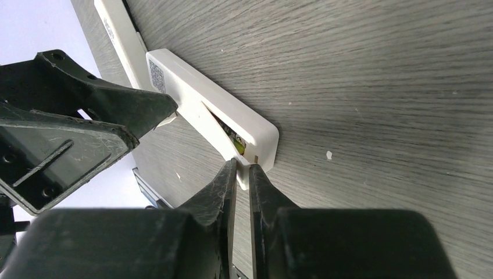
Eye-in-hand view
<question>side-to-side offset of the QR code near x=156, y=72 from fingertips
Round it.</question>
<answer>Estimate: 7cm to the left.</answer>
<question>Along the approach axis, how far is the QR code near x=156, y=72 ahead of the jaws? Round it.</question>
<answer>Close to 10cm.</answer>
